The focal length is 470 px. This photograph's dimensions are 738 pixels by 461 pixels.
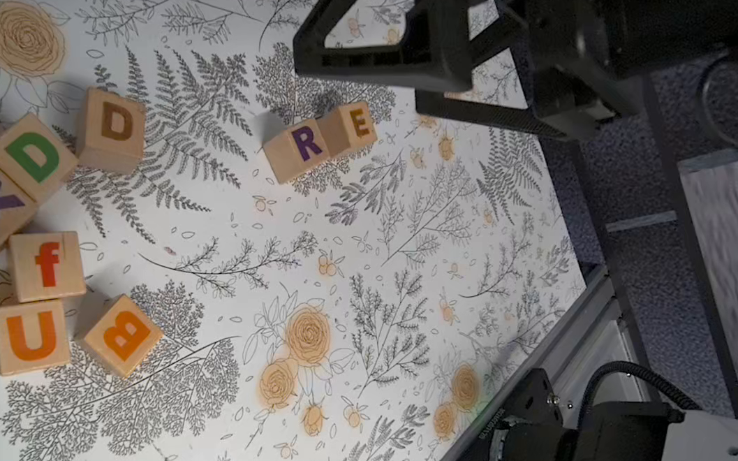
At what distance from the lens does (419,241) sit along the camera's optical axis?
43.4 centimetres

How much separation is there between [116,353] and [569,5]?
0.221 metres

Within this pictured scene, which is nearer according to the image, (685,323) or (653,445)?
(653,445)

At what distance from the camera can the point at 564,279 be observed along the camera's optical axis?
1.966 feet

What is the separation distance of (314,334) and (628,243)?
476mm

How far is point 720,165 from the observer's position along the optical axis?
572 millimetres

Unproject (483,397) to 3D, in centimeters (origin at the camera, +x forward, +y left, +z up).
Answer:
(45.7, -10.5, -15.0)

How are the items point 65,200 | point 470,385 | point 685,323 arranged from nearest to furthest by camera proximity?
point 65,200 < point 470,385 < point 685,323

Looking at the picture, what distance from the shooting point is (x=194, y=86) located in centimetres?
30.7

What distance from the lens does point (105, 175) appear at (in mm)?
256

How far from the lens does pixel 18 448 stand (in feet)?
0.646

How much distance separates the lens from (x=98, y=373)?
0.230 meters

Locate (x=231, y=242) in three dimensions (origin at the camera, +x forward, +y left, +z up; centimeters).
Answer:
(30.4, 9.2, -0.8)

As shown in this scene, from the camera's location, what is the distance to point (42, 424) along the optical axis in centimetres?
20.6

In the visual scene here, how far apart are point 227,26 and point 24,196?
0.617ft

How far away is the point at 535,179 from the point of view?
1.936 ft

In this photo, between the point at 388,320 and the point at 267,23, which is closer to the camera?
the point at 267,23

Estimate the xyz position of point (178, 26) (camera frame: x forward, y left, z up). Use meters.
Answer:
(0.307, 0.126, 0.124)

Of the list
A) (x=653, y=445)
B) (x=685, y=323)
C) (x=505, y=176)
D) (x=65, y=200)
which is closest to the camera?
(x=65, y=200)

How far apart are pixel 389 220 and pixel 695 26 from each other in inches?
10.59

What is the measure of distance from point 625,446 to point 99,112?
41.8 centimetres

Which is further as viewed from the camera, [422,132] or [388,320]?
[422,132]

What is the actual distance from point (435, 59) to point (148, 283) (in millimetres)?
197
